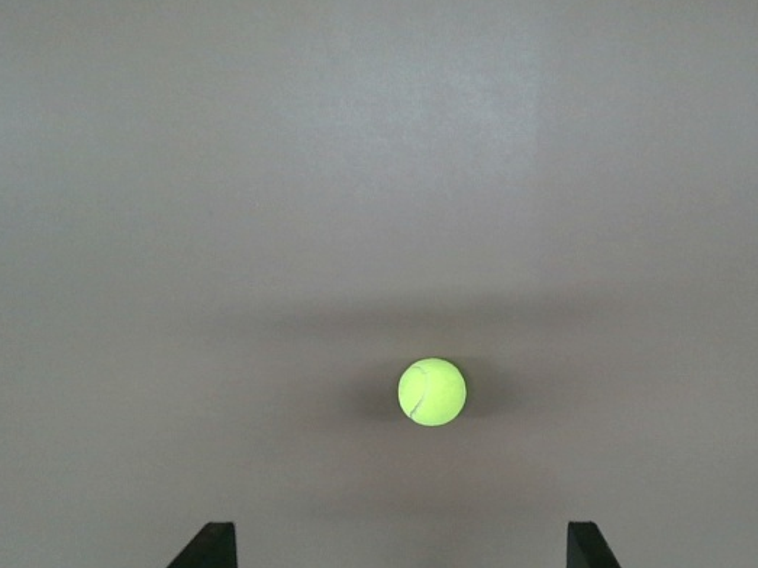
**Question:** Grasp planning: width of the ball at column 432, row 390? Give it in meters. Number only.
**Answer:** 0.064

